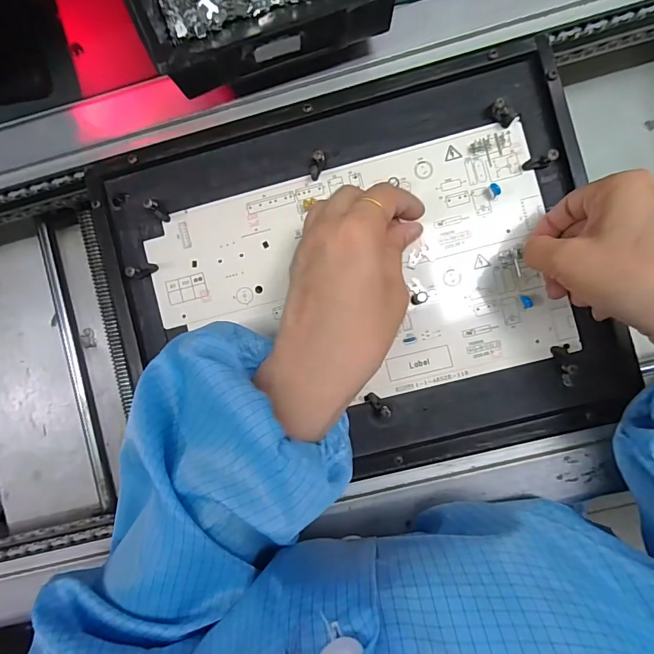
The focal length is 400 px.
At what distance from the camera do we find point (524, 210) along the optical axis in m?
0.295

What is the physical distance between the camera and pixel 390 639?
16.0 cm

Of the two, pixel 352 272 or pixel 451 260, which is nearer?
pixel 352 272

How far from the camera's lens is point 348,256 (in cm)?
19.5

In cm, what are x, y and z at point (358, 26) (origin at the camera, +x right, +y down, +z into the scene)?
(2.0, -18.7, 25.0)

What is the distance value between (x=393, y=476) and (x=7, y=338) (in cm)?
41.2

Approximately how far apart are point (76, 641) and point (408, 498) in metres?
0.208

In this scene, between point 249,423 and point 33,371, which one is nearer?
point 249,423

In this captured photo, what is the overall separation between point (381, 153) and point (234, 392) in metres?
0.213

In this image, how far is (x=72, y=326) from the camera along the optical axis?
0.384 meters

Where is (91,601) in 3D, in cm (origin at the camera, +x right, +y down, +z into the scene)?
(-12.9, 15.0, 22.0)

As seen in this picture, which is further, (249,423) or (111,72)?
(111,72)

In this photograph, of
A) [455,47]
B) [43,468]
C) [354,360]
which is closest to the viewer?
[354,360]

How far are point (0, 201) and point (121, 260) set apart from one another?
0.372ft

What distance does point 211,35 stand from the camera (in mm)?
263

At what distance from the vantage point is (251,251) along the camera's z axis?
30.4cm

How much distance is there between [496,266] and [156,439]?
0.839 ft

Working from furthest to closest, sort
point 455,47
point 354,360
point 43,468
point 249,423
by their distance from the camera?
1. point 43,468
2. point 455,47
3. point 354,360
4. point 249,423

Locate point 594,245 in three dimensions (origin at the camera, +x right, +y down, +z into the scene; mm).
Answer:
(142, -43, 218)

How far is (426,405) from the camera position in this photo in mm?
301

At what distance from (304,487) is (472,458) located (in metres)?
0.164

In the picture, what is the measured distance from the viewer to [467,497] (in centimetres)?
28.8

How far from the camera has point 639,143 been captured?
1.302ft
